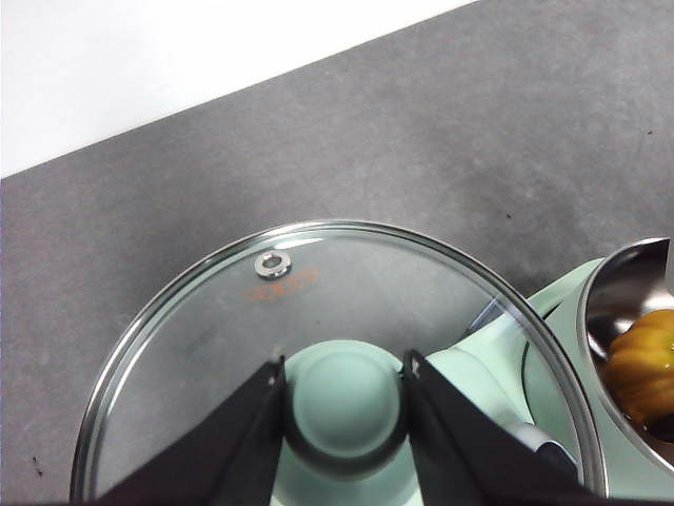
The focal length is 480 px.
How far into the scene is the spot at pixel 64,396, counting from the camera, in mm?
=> It's 371 millimetres away.
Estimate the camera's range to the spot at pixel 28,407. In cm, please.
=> Looks like 36.6 centimetres.
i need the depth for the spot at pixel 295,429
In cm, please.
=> Depth: 10.4 centimetres.
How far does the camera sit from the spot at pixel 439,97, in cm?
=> Approximately 55.9 centimetres.
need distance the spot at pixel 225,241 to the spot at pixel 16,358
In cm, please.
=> That's roughly 19.0 centimetres.
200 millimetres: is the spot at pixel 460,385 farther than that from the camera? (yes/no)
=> Yes
